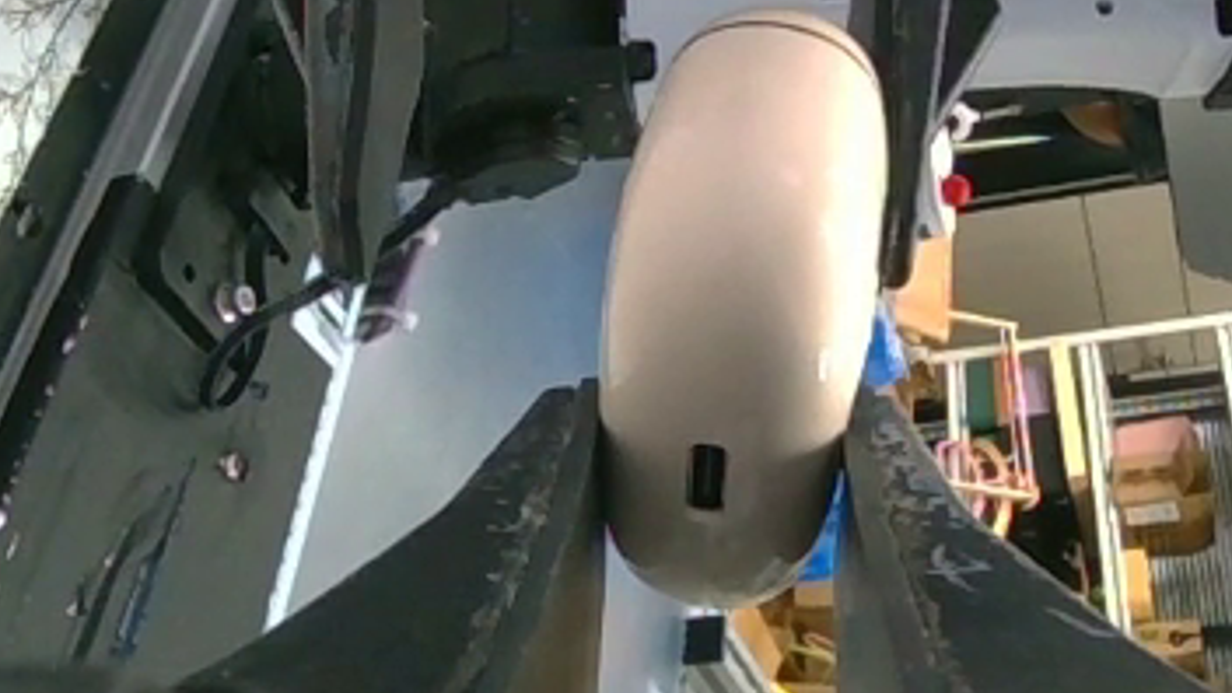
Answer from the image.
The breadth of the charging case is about 22 mm.
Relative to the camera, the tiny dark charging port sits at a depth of 125 mm.
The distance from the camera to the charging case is 119 mm.
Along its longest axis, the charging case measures 52 mm.
